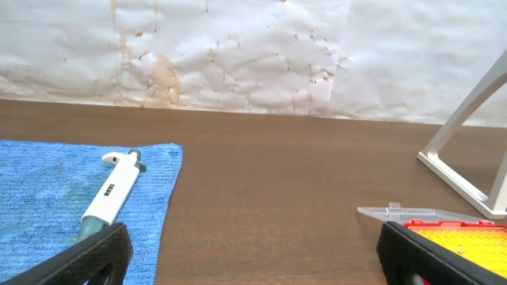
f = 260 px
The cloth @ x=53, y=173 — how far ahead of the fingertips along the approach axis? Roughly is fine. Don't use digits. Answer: Two hundred seventeen millimetres
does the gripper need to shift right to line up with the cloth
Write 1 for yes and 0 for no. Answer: 0
